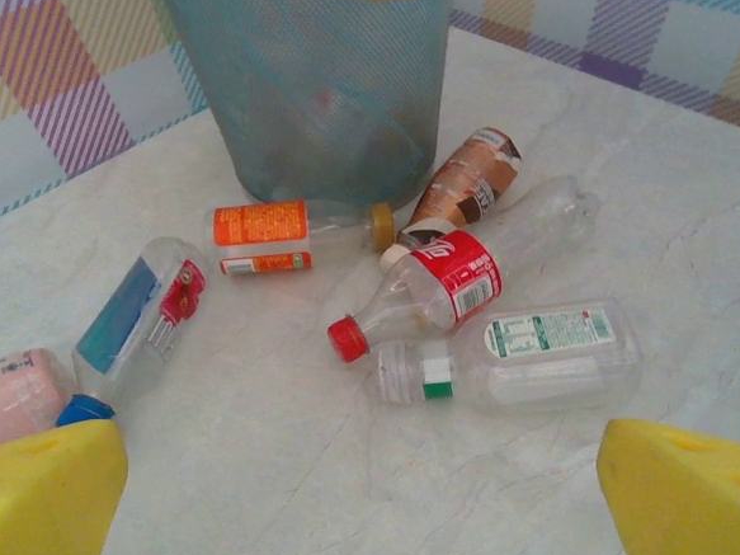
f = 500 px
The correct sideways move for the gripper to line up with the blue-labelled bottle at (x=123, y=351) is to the left.
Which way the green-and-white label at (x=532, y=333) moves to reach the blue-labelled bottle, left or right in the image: left.
